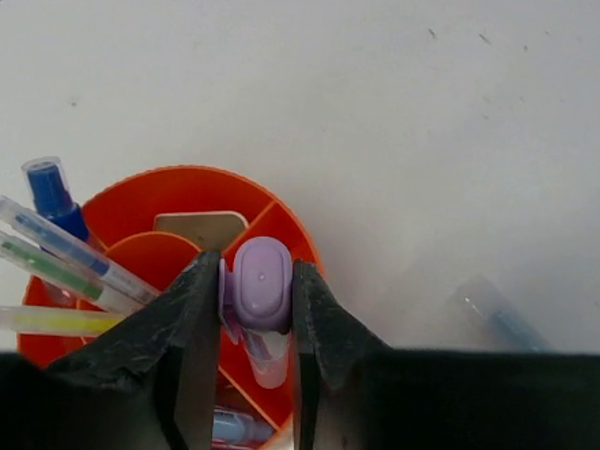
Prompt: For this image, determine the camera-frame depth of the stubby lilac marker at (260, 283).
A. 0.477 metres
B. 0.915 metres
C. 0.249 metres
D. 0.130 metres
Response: D.

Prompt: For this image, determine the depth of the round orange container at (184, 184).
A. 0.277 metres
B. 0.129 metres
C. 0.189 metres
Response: A.

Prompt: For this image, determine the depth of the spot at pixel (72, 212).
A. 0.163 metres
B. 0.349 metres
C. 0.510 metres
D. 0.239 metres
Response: D.

